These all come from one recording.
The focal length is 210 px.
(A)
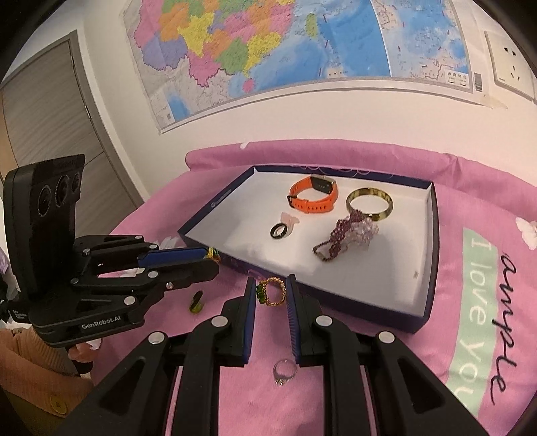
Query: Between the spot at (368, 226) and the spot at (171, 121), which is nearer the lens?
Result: the spot at (368, 226)
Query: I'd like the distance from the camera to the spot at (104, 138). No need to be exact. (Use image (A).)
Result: 93 centimetres
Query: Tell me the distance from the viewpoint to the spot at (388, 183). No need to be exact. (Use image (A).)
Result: 24 centimetres
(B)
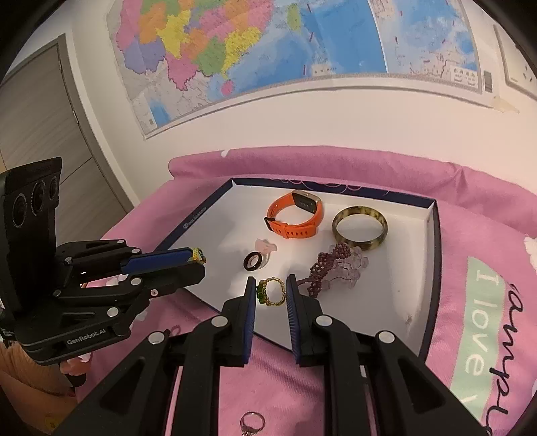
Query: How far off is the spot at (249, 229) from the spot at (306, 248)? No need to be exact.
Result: 8 centimetres
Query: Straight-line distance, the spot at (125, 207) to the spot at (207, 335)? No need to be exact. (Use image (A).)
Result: 152 centimetres
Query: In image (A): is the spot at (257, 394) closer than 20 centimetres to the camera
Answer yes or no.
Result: yes
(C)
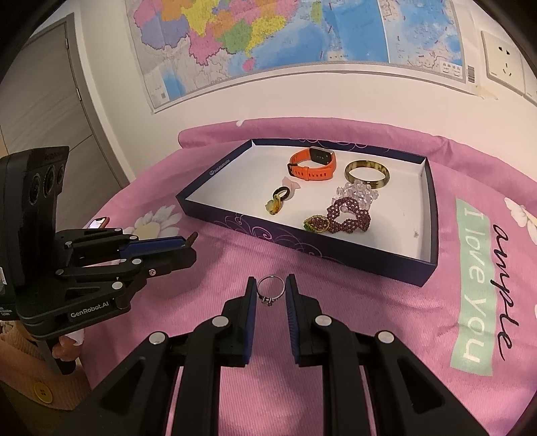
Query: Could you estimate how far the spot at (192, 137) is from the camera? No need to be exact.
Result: 54 centimetres
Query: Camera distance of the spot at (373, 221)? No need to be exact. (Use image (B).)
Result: 21 centimetres
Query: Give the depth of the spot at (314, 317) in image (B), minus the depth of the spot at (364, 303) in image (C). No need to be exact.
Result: -5 centimetres
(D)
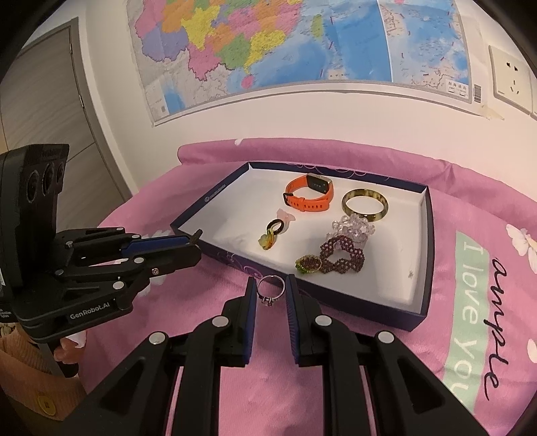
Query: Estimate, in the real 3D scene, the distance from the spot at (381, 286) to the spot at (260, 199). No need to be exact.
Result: 21 centimetres
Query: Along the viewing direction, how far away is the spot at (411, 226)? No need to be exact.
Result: 20 centimetres
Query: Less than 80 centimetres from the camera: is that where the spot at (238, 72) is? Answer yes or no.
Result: yes
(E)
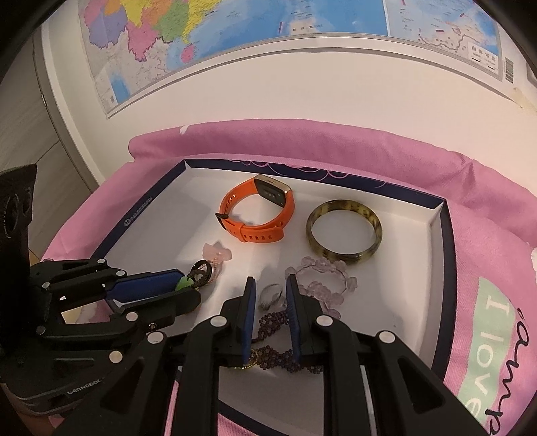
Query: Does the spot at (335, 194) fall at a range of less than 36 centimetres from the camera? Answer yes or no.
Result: yes
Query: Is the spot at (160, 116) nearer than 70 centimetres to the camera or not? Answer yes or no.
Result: yes
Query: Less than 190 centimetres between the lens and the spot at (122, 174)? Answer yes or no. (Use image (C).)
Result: yes
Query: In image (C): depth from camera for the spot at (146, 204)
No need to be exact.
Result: 33 centimetres
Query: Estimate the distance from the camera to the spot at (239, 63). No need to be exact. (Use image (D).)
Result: 31 centimetres
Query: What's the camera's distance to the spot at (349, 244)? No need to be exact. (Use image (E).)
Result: 15 centimetres
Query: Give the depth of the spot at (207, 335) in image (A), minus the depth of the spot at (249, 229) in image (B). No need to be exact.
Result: -19 centimetres
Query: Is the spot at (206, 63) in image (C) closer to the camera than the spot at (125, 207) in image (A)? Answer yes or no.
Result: yes
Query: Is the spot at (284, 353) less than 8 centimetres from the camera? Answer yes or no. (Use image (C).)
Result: no
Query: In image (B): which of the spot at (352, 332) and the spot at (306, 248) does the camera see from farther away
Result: the spot at (306, 248)
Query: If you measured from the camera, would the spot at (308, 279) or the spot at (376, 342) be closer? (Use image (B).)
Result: the spot at (376, 342)
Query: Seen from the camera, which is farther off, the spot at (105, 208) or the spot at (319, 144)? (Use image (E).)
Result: the spot at (105, 208)
